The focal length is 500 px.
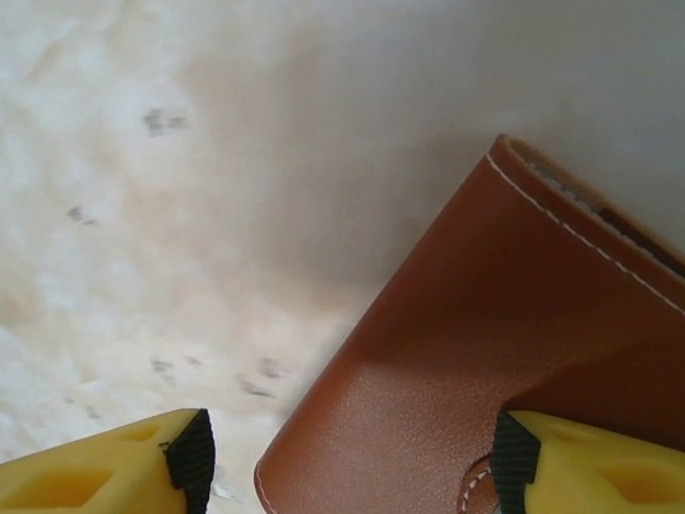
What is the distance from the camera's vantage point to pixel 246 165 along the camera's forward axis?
0.119 metres

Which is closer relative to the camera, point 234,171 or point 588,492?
point 588,492

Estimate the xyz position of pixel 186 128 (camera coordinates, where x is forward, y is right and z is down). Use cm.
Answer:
(12.6, -3.9, -3.2)

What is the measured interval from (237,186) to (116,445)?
2.59 inches

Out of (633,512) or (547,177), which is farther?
(547,177)

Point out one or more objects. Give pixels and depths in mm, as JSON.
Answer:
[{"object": "card holder", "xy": [521, 355], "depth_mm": 87}]

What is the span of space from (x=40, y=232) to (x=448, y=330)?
15.2 cm

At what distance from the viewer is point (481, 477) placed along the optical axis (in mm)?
97

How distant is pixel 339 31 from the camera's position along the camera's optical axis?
0.097 metres

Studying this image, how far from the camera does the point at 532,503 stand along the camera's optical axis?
0.076 meters

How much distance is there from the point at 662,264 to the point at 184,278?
116 millimetres

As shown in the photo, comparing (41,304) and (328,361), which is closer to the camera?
(328,361)

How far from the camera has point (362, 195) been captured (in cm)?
10.6

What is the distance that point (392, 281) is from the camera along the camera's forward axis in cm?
9.9

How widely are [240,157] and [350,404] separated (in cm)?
6.2

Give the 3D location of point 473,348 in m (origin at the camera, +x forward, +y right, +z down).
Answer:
(0.091, 0.024, 0.017)

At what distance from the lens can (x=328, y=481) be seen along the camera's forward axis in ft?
0.382

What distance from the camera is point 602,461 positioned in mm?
70
